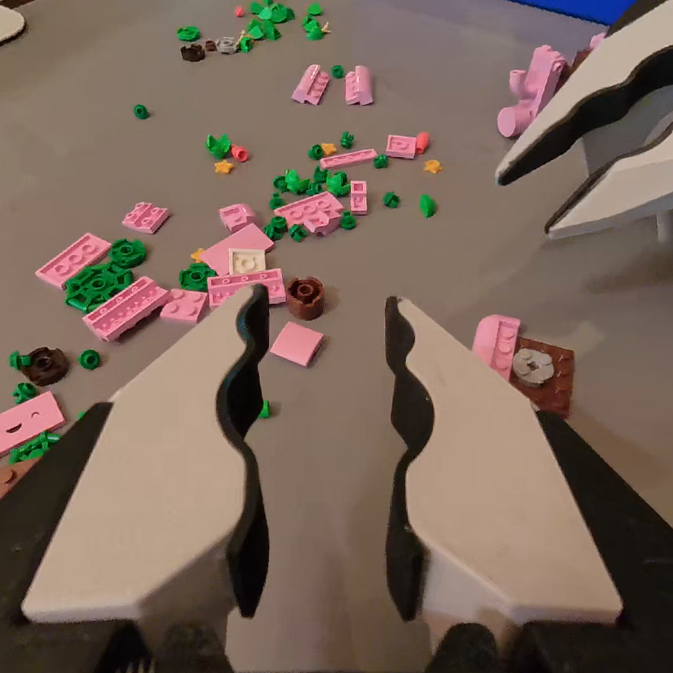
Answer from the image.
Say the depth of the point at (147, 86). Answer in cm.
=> About 35.2 cm.
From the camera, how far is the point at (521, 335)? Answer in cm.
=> The point at (521, 335) sits about 22.9 cm away.
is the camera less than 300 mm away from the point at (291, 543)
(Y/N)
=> Y
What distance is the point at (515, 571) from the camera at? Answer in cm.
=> The depth is 6.7 cm.
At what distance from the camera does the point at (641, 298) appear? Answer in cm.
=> It's 24.6 cm away.
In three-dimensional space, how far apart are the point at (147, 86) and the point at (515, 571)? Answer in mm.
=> They're about 371 mm apart.
